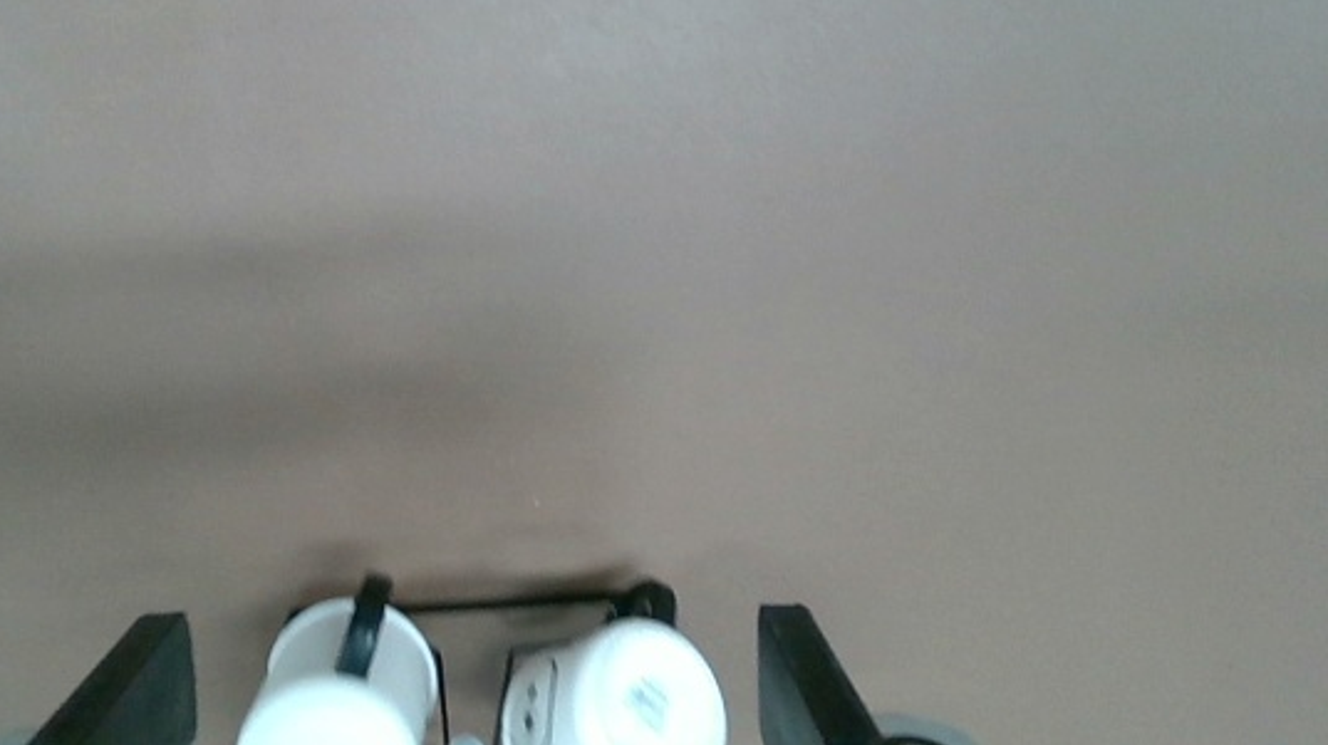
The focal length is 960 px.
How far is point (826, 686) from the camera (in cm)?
12.1
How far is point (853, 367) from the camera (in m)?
0.588
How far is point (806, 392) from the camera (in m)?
0.590
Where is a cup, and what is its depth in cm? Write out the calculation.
Pixel: (333, 728)
Edge pixels: (258, 693), (421, 734)
Size in the image = √((421 − 258)² + (734 − 693)²) = 168 px
Actual size ≈ 8.1 cm
Distance = focal length × actual size / size in the image = 960 × 8.1 / 168 = 46.3 cm
